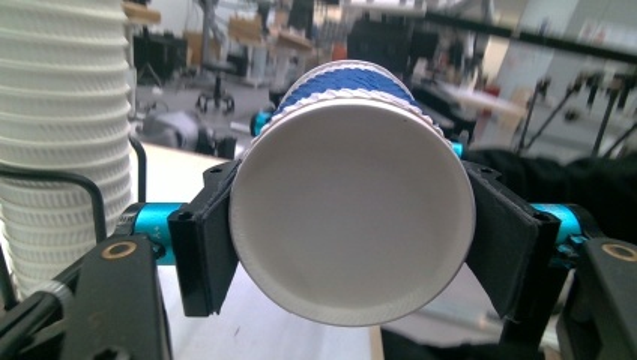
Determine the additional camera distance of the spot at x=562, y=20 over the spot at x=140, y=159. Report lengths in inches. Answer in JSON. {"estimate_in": 115.6}
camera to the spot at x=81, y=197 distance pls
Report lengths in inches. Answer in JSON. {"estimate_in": 8.2}
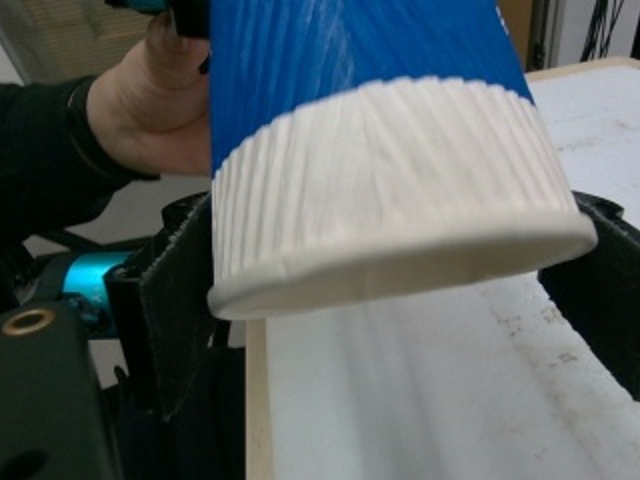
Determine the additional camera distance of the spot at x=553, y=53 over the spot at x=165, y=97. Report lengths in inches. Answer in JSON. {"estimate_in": 64.4}
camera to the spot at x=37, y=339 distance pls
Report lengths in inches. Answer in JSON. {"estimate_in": 2.5}
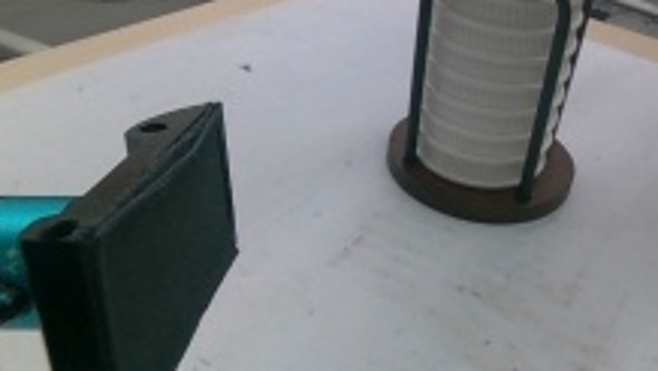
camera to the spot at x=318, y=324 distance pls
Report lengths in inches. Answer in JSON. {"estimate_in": 11.0}
